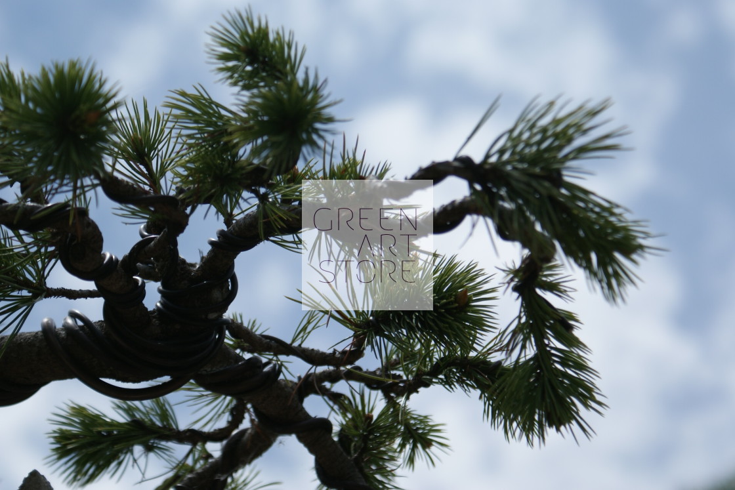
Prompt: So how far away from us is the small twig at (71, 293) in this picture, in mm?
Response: The small twig at (71, 293) sits about 545 mm away.

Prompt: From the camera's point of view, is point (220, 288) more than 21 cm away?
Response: Yes.

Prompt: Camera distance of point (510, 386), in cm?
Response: The camera is 49.7 cm from point (510, 386).

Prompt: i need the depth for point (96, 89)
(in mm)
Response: Close to 420 mm.

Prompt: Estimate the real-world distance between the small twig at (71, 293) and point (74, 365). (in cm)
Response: Close to 6.3 cm.

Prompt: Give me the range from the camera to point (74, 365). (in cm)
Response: Around 49.3 cm.

